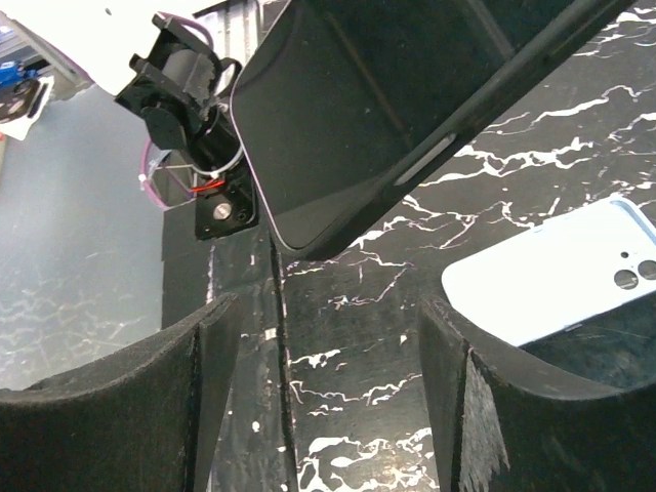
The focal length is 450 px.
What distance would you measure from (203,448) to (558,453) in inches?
3.39

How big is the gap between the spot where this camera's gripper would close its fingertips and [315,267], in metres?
0.249

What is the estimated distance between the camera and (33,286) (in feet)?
1.723

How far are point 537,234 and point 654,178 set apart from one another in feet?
0.320

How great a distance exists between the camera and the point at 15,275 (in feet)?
1.797

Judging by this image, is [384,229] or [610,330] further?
[384,229]

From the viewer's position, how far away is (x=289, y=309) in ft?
1.272

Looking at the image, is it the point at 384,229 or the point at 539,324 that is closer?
the point at 539,324

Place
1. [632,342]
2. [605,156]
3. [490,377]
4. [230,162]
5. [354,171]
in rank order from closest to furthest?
[490,377] → [354,171] → [632,342] → [605,156] → [230,162]

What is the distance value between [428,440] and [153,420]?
10.30 inches

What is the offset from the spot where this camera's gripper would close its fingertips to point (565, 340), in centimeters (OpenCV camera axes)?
(16.2, 4.6, 14.4)

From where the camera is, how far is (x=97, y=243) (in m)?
0.518

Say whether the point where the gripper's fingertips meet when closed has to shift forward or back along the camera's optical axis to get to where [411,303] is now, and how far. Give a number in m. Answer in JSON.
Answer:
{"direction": "forward", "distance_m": 0.201}

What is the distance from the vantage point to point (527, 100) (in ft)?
1.300

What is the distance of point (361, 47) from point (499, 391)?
0.288 feet

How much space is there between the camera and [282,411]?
0.351 metres

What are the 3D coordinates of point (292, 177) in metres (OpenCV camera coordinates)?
(-0.010, -0.020, 0.133)

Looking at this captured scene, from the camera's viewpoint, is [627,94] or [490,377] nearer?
[490,377]

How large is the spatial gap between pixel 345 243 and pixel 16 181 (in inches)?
26.86

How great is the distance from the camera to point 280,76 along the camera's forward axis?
137mm

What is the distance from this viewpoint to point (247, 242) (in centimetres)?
44.2

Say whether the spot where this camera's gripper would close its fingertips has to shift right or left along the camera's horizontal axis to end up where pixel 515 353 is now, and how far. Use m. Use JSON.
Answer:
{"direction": "right", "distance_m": 0.039}

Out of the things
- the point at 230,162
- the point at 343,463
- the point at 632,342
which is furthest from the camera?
the point at 230,162

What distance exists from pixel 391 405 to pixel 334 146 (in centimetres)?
25.1

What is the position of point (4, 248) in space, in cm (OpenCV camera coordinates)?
(-41.0, 0.3, 58.0)

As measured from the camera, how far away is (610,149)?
1.140ft

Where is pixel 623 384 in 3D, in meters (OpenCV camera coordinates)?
(0.187, 0.088, 0.268)
